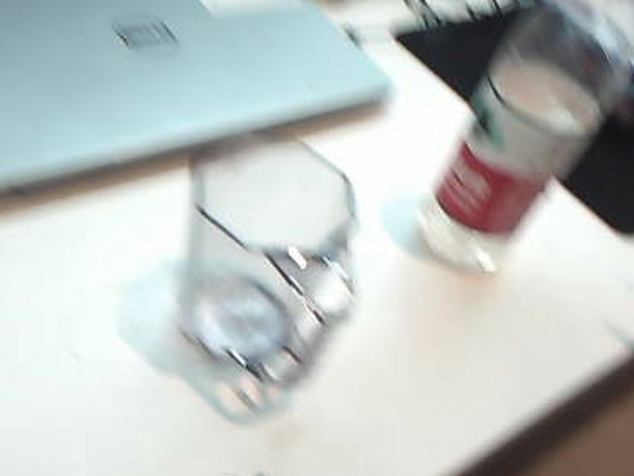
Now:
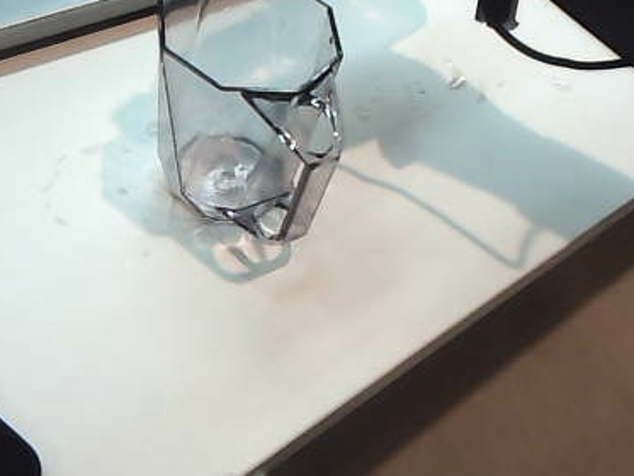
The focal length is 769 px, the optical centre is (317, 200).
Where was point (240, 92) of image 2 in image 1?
[260, 249]
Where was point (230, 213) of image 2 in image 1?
[238, 356]
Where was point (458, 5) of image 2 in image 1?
hidden
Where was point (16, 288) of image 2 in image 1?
[30, 423]
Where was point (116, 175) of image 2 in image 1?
[132, 315]
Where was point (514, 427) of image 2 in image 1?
out of view
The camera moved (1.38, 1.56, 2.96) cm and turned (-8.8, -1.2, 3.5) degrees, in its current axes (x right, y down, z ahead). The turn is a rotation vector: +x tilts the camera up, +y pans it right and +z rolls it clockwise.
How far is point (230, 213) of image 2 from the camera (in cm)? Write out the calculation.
Match in image 1: (238, 356)
Lens distortion: small
Without the rotation = (238, 356) rotated by (8.8, 1.2, -3.5) degrees = (262, 240)
Disparity in x = 262 - 230 = 32 px
Pixels from centre = 262 - 317 = -55 px
Depth = (focal length * move right - pixels from centre * move ahead) / disparity = (769 * 1.38 - (-55) * 2.96) / 32 = (1061.22 - (-162.8)) / 32 = 1224.02 / 32 = 38.3 cm
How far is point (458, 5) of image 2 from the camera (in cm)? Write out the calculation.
Match in image 1: hidden, so can't triangulate
Depth ~ 53.8 cm
